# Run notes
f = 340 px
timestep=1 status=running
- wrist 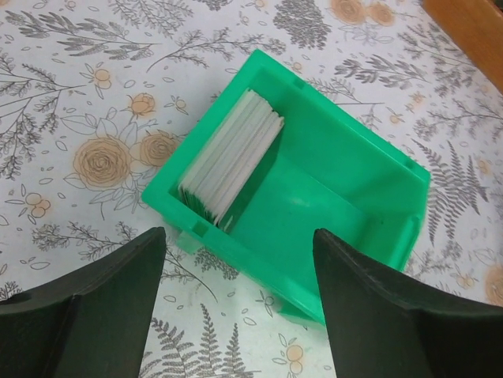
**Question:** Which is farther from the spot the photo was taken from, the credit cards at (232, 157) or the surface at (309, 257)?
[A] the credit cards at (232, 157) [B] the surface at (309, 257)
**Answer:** [B]

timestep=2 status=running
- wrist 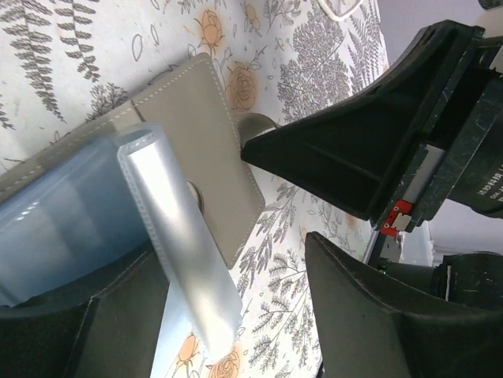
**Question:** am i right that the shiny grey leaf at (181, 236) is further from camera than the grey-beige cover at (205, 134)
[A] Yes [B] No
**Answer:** [B]

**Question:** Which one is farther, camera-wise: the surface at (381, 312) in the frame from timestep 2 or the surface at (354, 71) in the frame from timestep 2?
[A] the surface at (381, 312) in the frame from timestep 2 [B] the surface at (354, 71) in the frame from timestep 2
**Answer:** [B]

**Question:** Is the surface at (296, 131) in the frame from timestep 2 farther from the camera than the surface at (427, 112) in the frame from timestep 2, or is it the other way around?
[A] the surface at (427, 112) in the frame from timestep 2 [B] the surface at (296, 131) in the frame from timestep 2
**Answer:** [B]

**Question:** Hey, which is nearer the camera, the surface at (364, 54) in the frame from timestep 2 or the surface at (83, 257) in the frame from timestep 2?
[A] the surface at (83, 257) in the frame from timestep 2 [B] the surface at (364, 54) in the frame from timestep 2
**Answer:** [A]

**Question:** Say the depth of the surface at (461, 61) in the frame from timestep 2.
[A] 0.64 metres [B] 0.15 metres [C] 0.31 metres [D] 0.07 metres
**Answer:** [B]

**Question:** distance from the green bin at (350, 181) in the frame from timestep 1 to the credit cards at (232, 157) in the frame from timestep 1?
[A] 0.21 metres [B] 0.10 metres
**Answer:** [B]

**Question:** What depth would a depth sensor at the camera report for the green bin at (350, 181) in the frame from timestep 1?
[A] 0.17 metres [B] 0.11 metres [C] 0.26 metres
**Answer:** [C]

